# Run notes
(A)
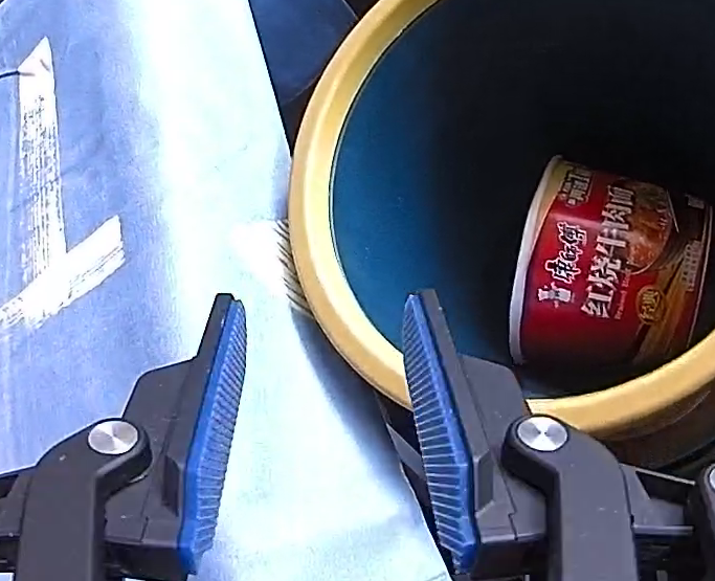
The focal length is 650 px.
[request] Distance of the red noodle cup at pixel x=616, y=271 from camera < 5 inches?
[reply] no
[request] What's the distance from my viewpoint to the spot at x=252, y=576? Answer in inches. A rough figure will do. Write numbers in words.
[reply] seven inches
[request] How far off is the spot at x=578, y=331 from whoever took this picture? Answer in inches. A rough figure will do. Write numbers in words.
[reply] fourteen inches
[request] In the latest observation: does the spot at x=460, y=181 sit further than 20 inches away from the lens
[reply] no
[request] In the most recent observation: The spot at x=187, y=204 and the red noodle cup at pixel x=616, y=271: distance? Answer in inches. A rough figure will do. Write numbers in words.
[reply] nine inches
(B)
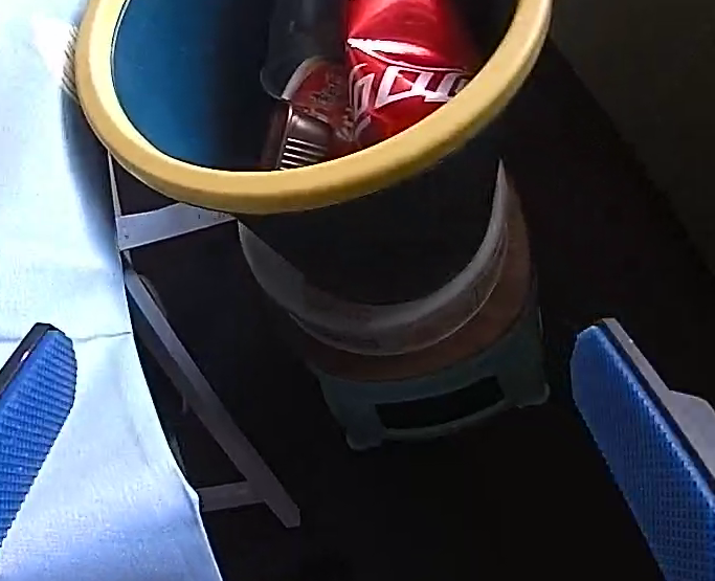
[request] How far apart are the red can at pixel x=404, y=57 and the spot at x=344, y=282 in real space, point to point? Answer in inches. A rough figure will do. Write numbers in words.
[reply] eight inches
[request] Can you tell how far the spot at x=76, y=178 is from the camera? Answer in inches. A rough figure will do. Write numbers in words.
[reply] ten inches
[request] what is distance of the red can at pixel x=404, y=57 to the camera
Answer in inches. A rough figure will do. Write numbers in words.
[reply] twelve inches
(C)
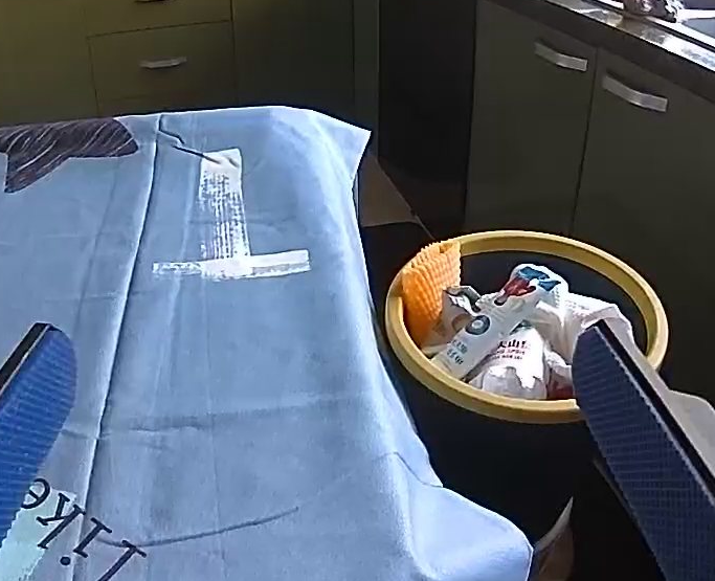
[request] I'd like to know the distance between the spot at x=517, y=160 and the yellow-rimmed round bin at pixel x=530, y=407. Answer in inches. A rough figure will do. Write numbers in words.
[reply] thirty-two inches
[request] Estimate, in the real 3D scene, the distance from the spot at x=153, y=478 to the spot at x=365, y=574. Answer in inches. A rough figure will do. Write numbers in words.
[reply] five inches
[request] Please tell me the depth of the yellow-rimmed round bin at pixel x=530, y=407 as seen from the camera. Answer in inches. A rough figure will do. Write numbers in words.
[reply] seventeen inches
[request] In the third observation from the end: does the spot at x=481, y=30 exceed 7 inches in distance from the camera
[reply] yes
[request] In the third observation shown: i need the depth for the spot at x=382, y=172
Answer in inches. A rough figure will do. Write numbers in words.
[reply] eighty-one inches
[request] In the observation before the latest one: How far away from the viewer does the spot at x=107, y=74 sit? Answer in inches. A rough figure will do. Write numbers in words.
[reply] eleven inches
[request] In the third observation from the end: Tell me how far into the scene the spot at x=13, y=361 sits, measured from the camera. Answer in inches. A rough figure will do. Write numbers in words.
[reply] eleven inches
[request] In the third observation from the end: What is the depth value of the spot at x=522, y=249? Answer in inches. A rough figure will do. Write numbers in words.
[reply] fourteen inches
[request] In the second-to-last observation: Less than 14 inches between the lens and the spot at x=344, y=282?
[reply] no
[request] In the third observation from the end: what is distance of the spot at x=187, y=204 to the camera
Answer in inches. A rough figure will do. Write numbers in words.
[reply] ten inches
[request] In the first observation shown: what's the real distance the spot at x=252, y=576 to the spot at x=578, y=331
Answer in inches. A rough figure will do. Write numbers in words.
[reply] nine inches
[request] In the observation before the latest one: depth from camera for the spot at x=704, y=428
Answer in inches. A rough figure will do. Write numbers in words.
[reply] three inches
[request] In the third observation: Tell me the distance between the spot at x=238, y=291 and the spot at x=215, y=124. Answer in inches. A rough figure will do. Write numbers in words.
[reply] eleven inches
